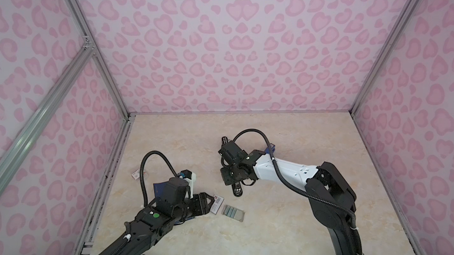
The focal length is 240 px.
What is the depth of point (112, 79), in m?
1.084
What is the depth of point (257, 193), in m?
0.949
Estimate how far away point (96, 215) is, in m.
0.913
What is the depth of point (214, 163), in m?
1.038
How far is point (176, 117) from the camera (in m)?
1.215
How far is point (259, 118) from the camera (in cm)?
121.2
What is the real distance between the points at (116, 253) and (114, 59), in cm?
81.6
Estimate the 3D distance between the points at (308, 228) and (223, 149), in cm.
43.7
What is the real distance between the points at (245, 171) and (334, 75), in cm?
71.9
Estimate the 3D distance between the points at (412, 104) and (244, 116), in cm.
68.8
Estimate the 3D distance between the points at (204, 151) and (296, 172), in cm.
56.4
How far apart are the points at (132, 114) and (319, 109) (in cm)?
98.4
